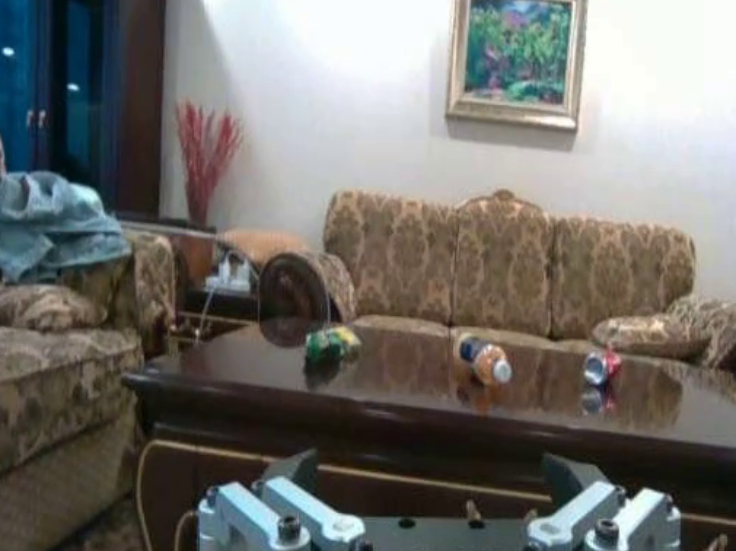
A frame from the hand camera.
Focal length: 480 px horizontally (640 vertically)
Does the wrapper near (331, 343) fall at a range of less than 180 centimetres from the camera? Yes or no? yes
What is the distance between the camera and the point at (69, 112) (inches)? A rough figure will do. about 111 inches
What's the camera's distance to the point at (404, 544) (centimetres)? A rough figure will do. about 12 centimetres
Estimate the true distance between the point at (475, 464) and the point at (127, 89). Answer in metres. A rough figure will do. about 2.74 metres
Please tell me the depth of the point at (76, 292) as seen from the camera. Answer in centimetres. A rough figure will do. about 150 centimetres
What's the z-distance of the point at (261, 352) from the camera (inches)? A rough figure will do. about 43 inches
